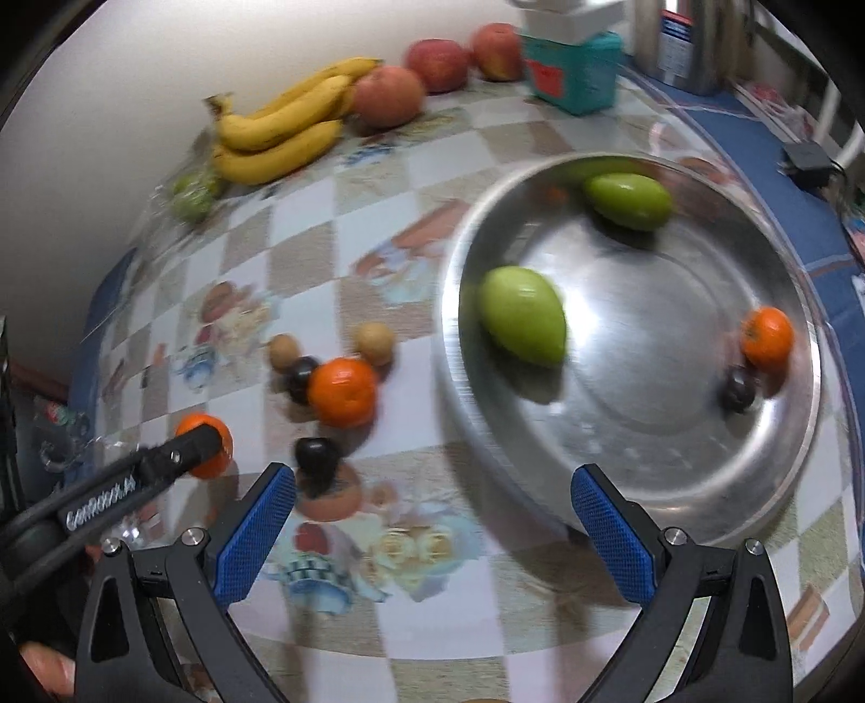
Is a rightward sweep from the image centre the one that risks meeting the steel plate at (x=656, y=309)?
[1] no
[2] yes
[2] yes
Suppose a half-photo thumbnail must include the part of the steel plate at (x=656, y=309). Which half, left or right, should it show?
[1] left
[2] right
[2] right
